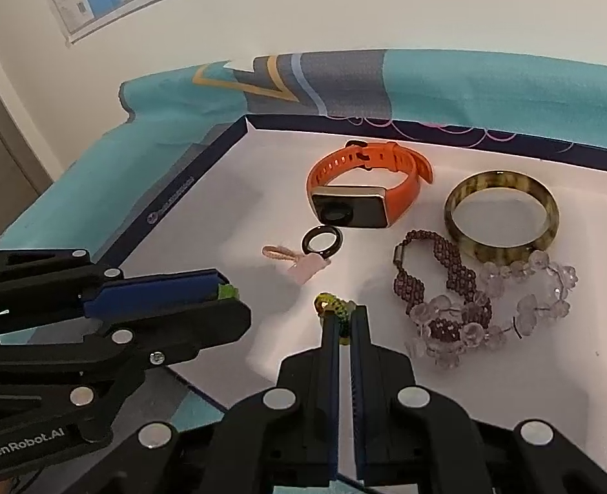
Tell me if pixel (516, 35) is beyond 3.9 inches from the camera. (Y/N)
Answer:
Y
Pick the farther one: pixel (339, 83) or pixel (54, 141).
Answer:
pixel (54, 141)
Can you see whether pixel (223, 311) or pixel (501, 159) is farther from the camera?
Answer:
pixel (501, 159)
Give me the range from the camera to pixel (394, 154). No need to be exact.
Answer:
approx. 9 inches
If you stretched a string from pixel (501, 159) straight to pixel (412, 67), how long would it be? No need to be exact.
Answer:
approx. 4 inches
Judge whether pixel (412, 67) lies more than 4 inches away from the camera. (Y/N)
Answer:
Y
